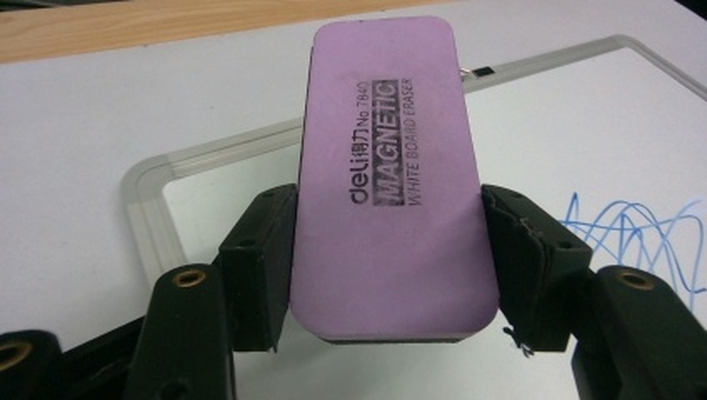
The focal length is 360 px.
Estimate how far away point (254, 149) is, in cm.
20.0
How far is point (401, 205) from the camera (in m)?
0.090
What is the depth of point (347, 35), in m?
0.118
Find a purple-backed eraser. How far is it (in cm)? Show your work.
Location: (394, 275)
Edge pixels: (300, 179), (477, 179)
Size in the image = 477 - 300 = 177 px
Physical size ≈ 4.5 cm
Distance = focal length × physical size / size in the image = 360 × 4.5 / 177 = 9.2 cm
